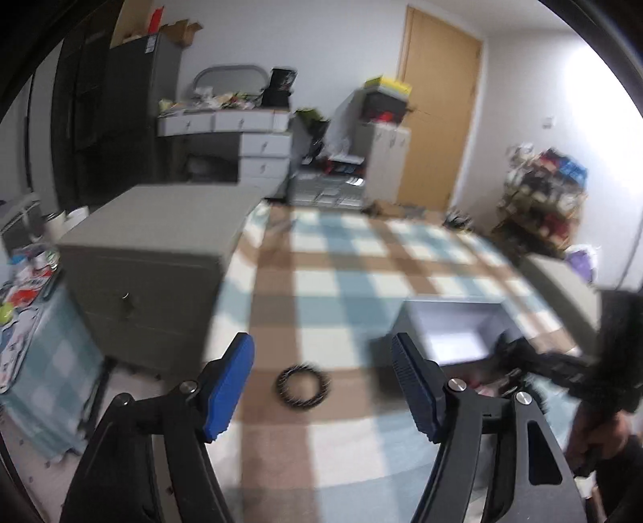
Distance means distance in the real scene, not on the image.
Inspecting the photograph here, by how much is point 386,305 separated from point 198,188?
0.537m

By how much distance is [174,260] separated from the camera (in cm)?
33.2

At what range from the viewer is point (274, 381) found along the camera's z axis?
9.29 inches

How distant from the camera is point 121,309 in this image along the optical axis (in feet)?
1.252

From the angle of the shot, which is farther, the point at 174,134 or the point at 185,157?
the point at 185,157

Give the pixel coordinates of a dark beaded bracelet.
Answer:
(302, 387)

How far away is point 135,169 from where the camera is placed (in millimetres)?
1303

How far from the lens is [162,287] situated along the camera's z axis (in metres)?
0.357

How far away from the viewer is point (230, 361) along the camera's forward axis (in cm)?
8.8

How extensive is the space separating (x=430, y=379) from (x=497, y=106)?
8.982ft

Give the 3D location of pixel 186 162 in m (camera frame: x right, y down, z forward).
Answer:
(-1.062, -0.880, 1.576)

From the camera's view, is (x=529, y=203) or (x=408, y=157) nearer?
(x=529, y=203)

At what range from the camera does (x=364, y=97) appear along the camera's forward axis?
1.676 meters

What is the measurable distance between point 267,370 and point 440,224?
221.7cm

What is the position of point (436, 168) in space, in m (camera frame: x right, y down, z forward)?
(1.163, -1.091, 2.172)

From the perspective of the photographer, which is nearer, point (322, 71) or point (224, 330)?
point (224, 330)

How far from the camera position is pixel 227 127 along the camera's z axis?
1.330 m

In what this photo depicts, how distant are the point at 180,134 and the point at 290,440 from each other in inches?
72.09
